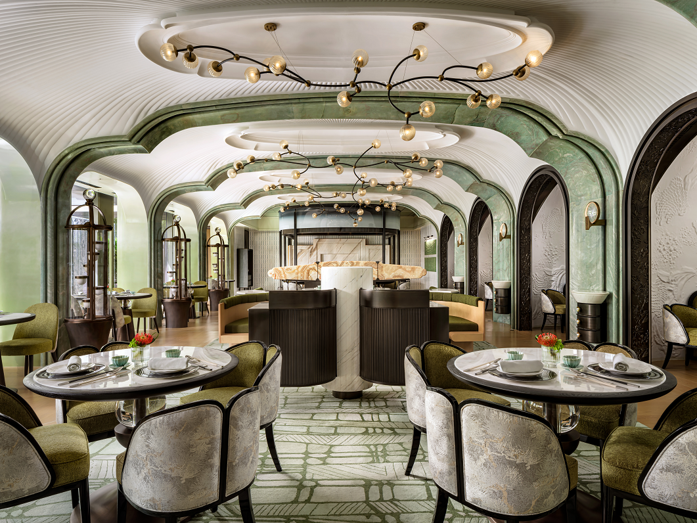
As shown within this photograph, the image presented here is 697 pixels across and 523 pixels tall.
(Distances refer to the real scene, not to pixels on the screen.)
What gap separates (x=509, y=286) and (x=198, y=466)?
9.33 metres

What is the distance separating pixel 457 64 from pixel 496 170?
531 cm

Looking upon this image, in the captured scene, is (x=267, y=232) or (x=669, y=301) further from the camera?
(x=267, y=232)

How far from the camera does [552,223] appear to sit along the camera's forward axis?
416 inches

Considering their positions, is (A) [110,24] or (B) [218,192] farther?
(B) [218,192]

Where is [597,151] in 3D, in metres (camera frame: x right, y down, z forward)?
(3.33, -1.47, 6.19)

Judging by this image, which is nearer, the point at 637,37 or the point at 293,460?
the point at 293,460

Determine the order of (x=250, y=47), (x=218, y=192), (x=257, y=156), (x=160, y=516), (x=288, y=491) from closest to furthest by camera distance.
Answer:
1. (x=160, y=516)
2. (x=288, y=491)
3. (x=250, y=47)
4. (x=257, y=156)
5. (x=218, y=192)

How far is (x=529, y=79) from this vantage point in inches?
207

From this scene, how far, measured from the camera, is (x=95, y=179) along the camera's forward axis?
905cm

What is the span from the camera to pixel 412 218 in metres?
21.0

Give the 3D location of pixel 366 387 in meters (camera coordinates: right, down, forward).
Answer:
(0.19, 1.35, 4.95)

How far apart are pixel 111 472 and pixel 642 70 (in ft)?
19.7

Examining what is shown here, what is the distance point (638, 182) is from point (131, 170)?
8749 millimetres

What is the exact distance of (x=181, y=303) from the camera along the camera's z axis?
1027 centimetres

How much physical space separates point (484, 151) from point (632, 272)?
12.9 feet

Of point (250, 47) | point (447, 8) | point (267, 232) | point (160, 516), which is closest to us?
point (160, 516)

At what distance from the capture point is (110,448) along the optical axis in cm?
357

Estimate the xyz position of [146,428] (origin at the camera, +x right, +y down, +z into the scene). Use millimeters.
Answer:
(-839, 691, 1913)

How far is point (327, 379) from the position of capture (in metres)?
4.85

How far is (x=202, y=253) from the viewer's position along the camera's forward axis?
14578mm

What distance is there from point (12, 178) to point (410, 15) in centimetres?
582

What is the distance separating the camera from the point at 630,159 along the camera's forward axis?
586 centimetres
